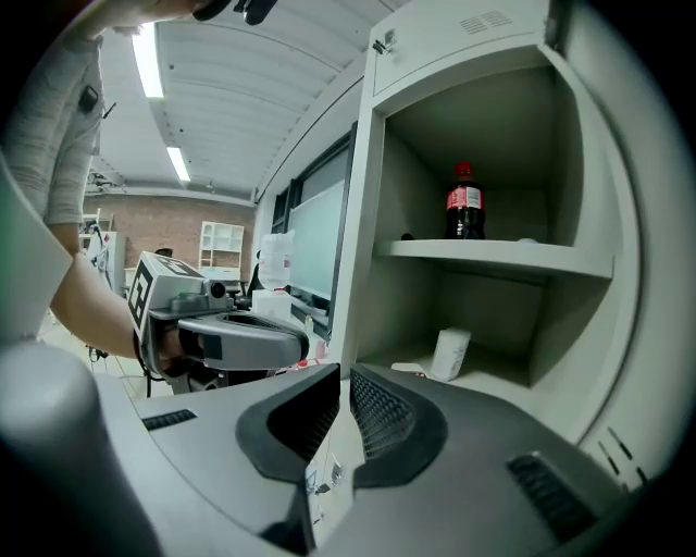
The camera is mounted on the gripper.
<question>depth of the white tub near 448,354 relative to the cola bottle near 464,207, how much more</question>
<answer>My estimate is 0.032m.</answer>
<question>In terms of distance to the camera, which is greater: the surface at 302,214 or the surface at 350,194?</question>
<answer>It would be the surface at 302,214.</answer>
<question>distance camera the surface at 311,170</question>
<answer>Maybe 2.193m.</answer>
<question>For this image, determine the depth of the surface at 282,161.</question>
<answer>That's 2.117m.</answer>
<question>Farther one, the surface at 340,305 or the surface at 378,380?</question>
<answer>The surface at 340,305 is farther.</answer>
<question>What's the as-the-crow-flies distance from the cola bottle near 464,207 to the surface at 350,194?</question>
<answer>It comes to 0.169m.</answer>
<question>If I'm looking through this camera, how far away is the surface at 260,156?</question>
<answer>Around 2.175m.</answer>
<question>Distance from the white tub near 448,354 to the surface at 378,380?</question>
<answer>That's roughly 0.219m.</answer>
